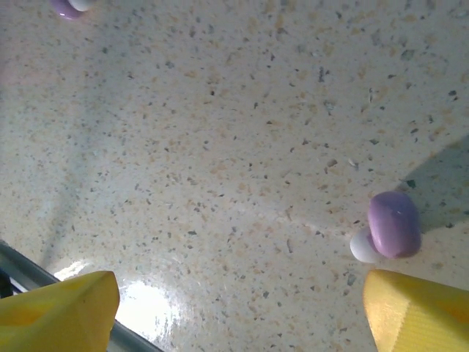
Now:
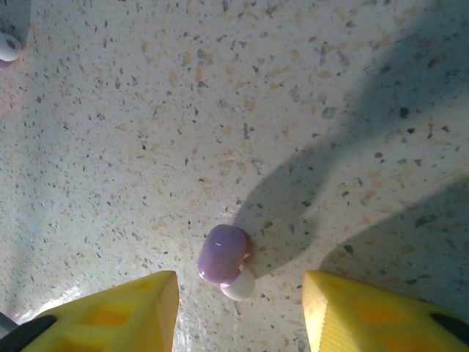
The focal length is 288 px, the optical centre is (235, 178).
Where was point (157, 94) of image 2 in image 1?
[233, 42]
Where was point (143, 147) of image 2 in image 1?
[212, 93]
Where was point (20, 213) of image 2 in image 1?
[68, 164]
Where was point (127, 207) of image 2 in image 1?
[186, 152]
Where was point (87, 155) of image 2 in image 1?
[150, 103]
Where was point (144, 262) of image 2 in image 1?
[197, 206]
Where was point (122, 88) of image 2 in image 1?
[197, 36]
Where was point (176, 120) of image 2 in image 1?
[250, 66]
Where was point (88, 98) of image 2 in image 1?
[158, 47]
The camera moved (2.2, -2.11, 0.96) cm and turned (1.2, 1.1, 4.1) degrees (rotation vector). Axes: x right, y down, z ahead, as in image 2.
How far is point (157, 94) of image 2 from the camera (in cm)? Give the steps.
Same point in image 1: (233, 42)
Lens distortion: small
With the camera's turn undone = (233, 42) rotated by (-1.2, -1.1, -4.1) degrees = (218, 50)
Disparity in x = 218 − 157 = 61 px
Pixels from centre = 218 − 235 = -17 px
Depth = (focal length × move right − pixels from centre × move ahead) / disparity = (288 × 2.2 − (-17) × 0.96) / 61 = (633.6 − (-16.32)) / 61 = 649.92 / 61 = 10.7 cm
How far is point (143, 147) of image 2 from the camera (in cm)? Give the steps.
Same point in image 1: (212, 93)
Lens distortion: small
With the camera's turn undone = (212, 93) rotated by (-1.2, -1.1, -4.1) degrees = (201, 101)
Disparity in x = 201 − 143 = 58 px
Pixels from centre = 201 − 235 = -34 px
Depth = (focal length × move right − pixels from centre × move ahead) / disparity = (288 × 2.2 − (-34) × 0.96) / 58 = (633.6 − (-32.64)) / 58 = 666.24 / 58 = 11.5 cm
